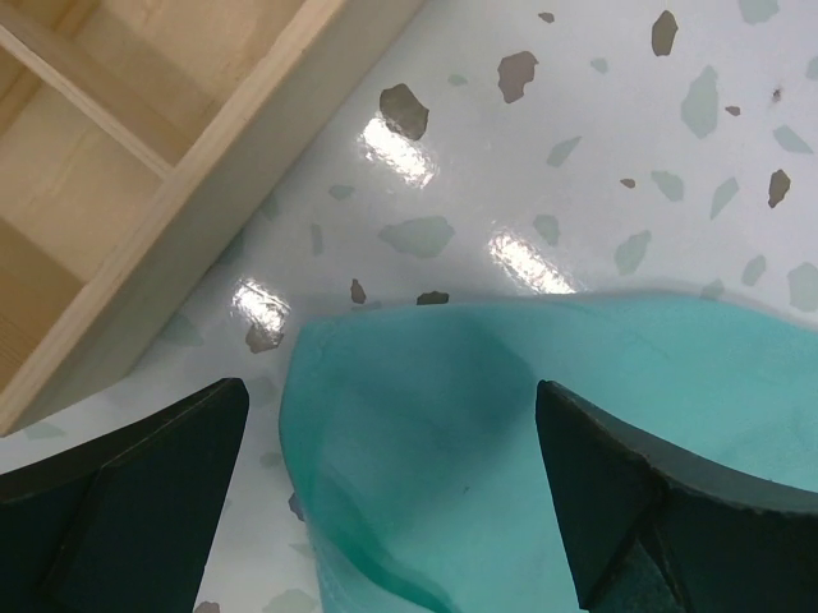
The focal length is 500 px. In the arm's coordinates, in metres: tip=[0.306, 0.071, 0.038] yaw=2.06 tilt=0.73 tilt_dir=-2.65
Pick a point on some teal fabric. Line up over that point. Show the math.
Teal fabric: pixel (410, 443)
Going straight down, the gripper lands at: (392, 373)
Gap right in the picture ≈ 0.006 m
Gap up in the picture ≈ -0.026 m
Picture right, in the arm's axes = (cos(yaw), sin(yaw)) = (cos(2.06), sin(2.06)) = (-0.470, 0.883)
Picture up, in the arm's axes = (-sin(yaw), cos(yaw)) = (-0.883, -0.470)
Move = gap right * picture right + gap up * picture up = 0.006 * (-0.470, 0.883) + (-0.026) * (-0.883, -0.470) = (0.020, 0.018) m
Goal = tip + move = (0.306, 0.071) + (0.020, 0.018) = (0.326, 0.089) m
Length of the move = sqrt(0.020^2 + 0.018^2) = 0.027 m
Lined up before the move (within 0.02 m)? 0.027 >= 0.02, so no
